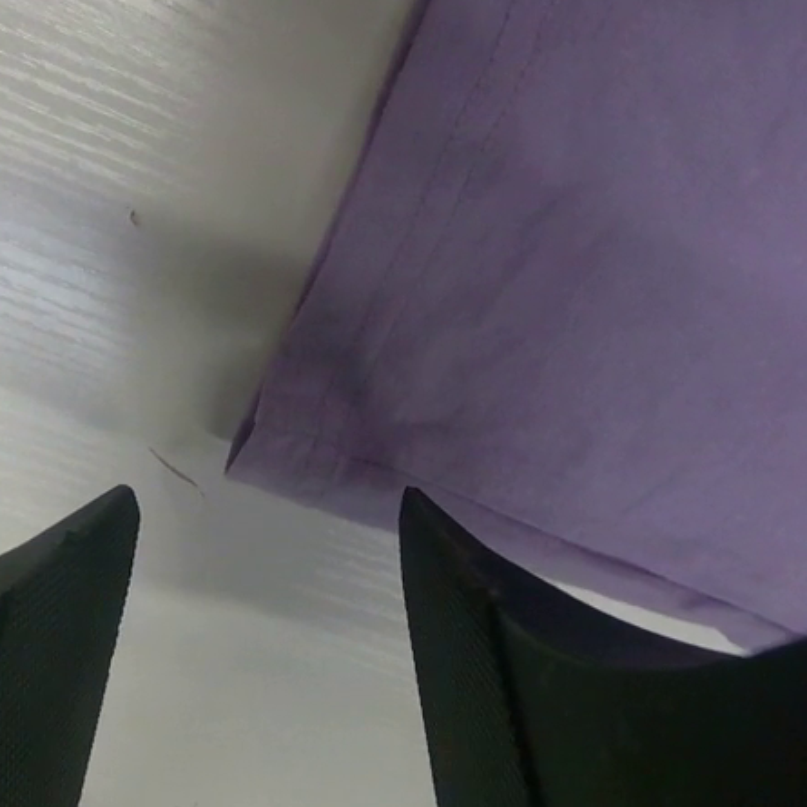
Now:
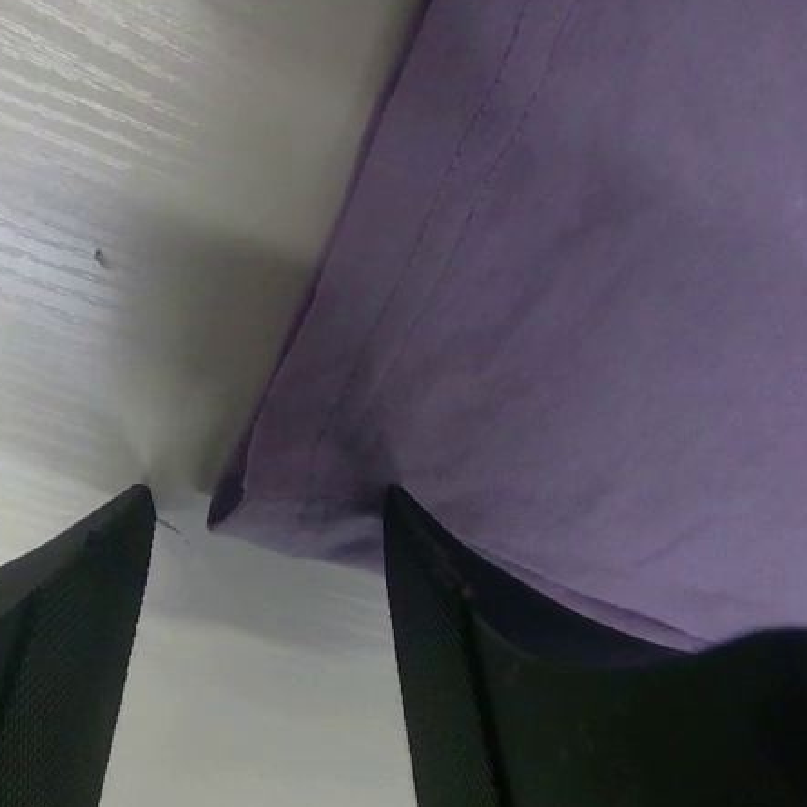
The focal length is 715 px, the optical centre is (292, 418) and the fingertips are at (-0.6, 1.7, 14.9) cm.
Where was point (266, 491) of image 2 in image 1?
[281, 438]
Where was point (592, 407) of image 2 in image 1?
[577, 362]
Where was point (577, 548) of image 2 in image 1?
[569, 501]
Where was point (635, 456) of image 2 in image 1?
[616, 409]
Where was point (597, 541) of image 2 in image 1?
[586, 493]
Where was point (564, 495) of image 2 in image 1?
[555, 449]
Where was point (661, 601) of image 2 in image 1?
[642, 548]
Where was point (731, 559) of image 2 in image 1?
[704, 507]
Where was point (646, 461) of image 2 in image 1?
[626, 414]
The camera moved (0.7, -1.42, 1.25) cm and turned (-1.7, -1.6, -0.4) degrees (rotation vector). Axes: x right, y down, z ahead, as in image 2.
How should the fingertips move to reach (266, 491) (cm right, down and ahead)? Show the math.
Match in image 1: (281, 438)
Lens distortion: small
Corrected for the turn = (281, 438) rotated by (1.7, 1.6, 0.4) degrees = (301, 417)
Parallax in y = 417 - 491 = -74 px
Pixels from centre = 417 - 418 = -1 px
Depth = (focal length * move down - pixels from centre * move ahead) / parallax = (715 * (-1.42) - (-1) * 1.25) / (-74) = (-1015.3 - (-1.25)) / (-74) = -1014.05 / (-74) = 13.7 cm
Right of the camera = (x - centre x) * depth / focal length = (266 - 292) * 13.7 / 715 = -0.5 cm
Down from the camera = (y - centre y) * depth / focal length = (491 - 418) * 13.7 / 715 = 1.4 cm
Offset = (right, down, depth) - fingertips = (-0.5, 1.4, 13.7) - (-0.6, 1.7, 14.9) = (0.1, -0.3, -1.2) cm
Is that point where the fingertips would close? maybe
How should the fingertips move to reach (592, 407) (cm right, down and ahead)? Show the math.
Match in image 1: (577, 362)
Lens distortion: small
Corrected for the turn = (577, 362) rotated by (1.7, 1.6, 0.4) degrees = (602, 342)
Parallax in y = 342 - 407 = -65 px
Pixels from centre = 342 - 418 = -76 px
Depth = (focal length * move down - pixels from centre * move ahead) / parallax = (715 * (-1.42) - (-76) * 1.25) / (-65) = (-1015.3 - (-95)) / (-65) = -920.3 / (-65) = 14.2 cm
Right of the camera = (x - centre x) * depth / focal length = (592 - 292) * 14.2 / 715 = 6.0 cm
Down from the camera = (y - centre y) * depth / focal length = (407 - 418) * 14.2 / 715 = -0.2 cm
Offset = (right, down, depth) - fingertips = (6.0, -0.2, 14.2) - (-0.6, 1.7, 14.9) = (6.6, -1.9, -0.7) cm
Is that point where the fingertips would close? no
